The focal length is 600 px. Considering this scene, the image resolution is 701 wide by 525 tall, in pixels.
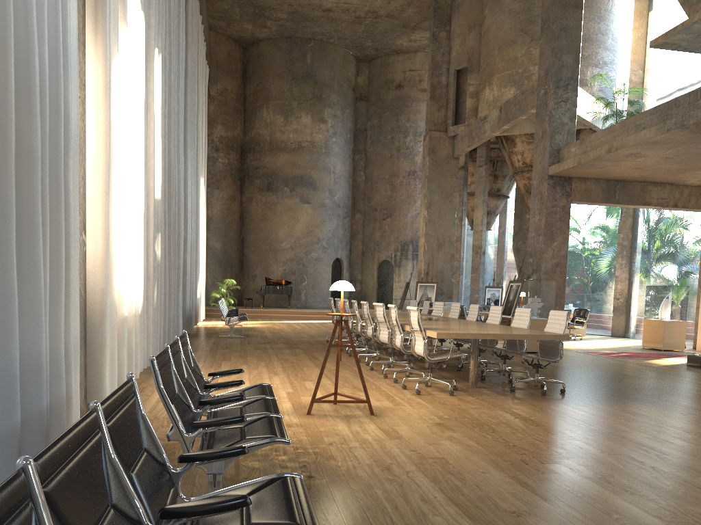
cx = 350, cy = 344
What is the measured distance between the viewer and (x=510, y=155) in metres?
17.9

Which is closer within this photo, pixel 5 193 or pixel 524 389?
pixel 5 193

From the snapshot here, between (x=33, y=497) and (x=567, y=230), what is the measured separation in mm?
13695

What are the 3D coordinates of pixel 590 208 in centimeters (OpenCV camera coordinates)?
(954, -537, 2391)

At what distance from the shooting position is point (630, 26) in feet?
82.9

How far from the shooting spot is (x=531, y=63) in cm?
1625

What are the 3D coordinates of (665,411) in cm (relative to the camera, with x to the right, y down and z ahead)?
(337, 73, 645)

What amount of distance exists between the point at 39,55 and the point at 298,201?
2239 centimetres

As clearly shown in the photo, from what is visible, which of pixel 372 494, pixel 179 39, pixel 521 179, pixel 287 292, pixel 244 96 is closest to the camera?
pixel 372 494

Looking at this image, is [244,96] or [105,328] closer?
[105,328]

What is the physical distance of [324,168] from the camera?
2573 cm

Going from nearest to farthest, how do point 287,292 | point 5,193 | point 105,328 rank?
point 5,193
point 105,328
point 287,292

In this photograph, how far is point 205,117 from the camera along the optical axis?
19151 mm

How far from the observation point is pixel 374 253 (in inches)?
1081

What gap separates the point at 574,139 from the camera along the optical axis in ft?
43.5

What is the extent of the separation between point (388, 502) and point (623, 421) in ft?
11.4

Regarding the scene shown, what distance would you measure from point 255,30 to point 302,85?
108 inches

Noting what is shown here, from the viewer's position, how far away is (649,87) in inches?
1368

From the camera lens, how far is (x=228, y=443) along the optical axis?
321cm

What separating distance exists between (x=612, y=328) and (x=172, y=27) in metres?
15.0

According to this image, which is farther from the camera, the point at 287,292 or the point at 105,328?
the point at 287,292

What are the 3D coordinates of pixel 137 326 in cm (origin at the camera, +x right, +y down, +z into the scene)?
(-246, -20, 694)

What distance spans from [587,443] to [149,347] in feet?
18.6
